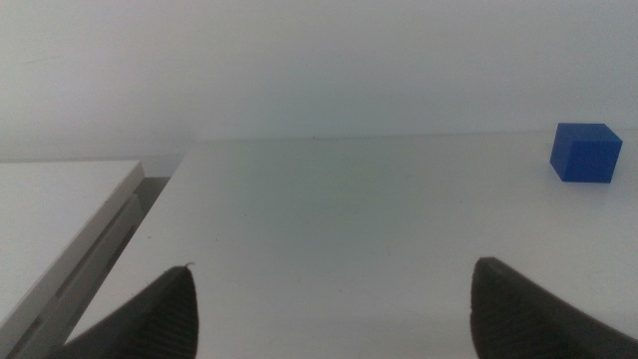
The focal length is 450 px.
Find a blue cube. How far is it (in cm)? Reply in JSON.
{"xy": [585, 153], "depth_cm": 47.9}
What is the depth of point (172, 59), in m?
0.597
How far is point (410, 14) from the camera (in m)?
0.556
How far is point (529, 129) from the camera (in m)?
0.622
